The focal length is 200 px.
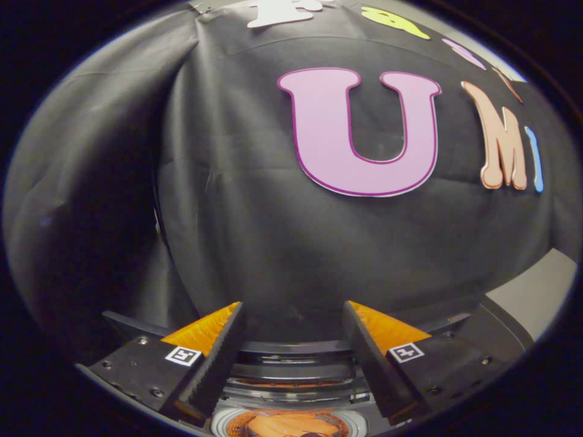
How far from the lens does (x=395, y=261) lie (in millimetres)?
348

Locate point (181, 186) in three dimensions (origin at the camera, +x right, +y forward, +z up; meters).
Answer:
(-0.189, 0.301, 0.065)

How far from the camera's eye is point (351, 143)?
30.6 cm

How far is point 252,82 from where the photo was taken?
28.3 cm

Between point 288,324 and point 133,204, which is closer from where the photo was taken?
point 133,204

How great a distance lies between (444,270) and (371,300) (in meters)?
0.189

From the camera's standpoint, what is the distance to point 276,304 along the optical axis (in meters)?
0.387

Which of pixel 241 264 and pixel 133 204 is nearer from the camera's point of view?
pixel 133 204

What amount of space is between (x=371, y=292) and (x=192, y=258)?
0.367m

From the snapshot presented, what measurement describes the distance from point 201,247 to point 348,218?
10.81 inches

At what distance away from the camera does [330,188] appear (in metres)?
0.333

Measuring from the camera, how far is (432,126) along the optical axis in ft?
0.838

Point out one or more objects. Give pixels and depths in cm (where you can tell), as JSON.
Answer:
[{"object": "lid", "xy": [497, 334]}, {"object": "washer", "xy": [294, 358]}, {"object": "black cloth wall", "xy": [282, 243], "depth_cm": 36.1}, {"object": "clothes", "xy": [288, 424]}]

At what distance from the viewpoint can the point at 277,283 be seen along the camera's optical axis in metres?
0.376

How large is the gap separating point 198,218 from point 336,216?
0.244 metres

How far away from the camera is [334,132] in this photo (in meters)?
0.304

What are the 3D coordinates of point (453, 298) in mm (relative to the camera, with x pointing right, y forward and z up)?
(413, 338, -231)
